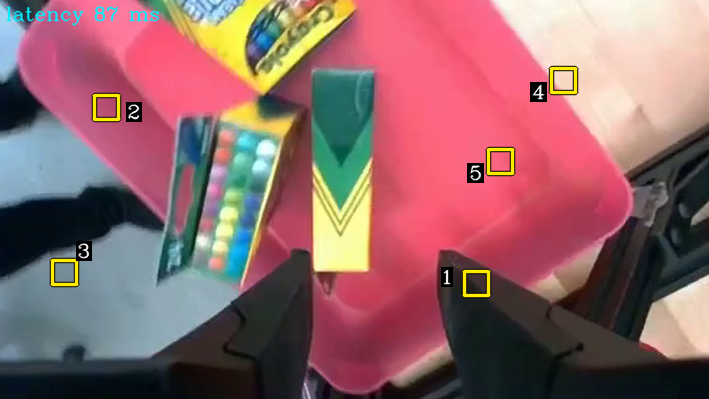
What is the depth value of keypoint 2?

approx. 21.9 centimetres

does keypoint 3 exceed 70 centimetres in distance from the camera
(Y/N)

Y

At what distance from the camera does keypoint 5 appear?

approx. 26.0 centimetres

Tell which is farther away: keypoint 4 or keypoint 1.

keypoint 4

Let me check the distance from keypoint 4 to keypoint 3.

approx. 148.7 centimetres

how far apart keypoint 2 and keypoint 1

approx. 21.6 centimetres

